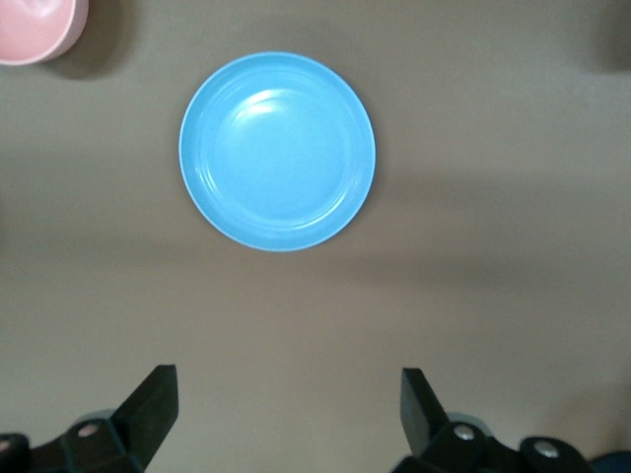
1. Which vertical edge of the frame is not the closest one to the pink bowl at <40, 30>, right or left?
right
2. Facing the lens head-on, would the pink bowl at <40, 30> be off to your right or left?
right
